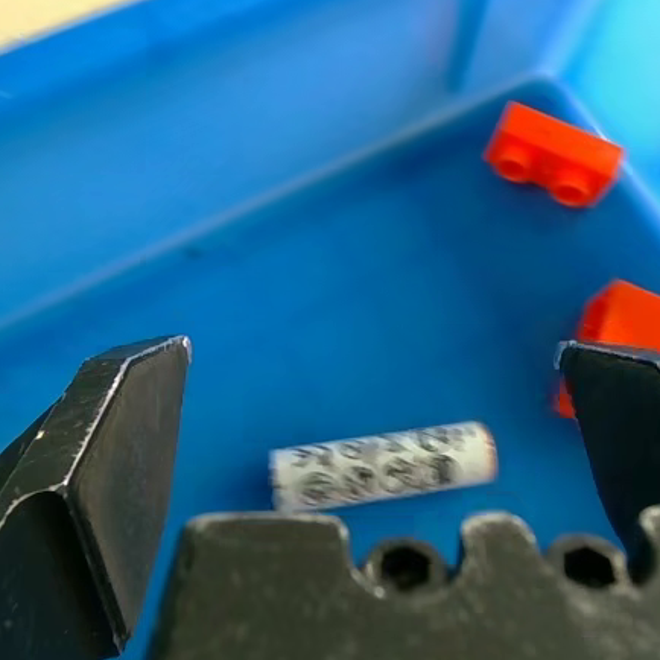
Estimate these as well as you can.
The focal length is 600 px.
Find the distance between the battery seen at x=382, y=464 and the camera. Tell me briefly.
Close to 5.0 inches.
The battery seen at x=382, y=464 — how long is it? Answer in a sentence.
It measures roughly 1.9 inches.
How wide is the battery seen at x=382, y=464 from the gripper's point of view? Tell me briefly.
Approximately 0.5 inches.
